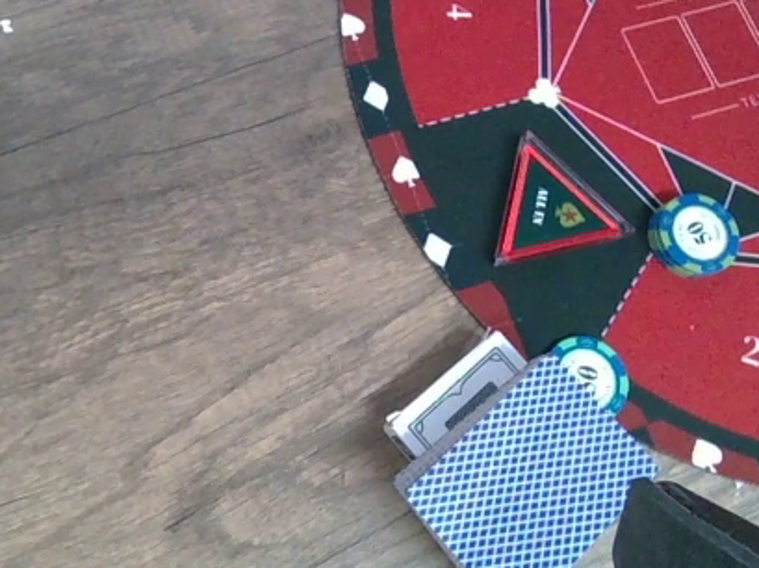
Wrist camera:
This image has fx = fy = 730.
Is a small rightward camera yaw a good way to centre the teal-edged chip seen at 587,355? yes
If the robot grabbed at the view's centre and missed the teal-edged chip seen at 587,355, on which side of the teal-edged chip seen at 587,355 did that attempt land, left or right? left
